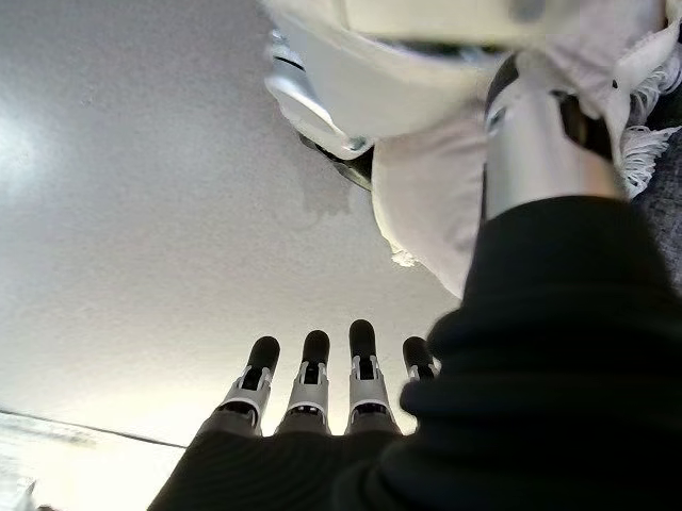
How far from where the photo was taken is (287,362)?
57.2 centimetres

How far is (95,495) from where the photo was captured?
53.8 centimetres

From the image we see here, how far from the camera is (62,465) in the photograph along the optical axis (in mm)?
559

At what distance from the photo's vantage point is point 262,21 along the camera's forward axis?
1.442ft

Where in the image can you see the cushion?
(426,213)

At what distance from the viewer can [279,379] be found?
580 mm
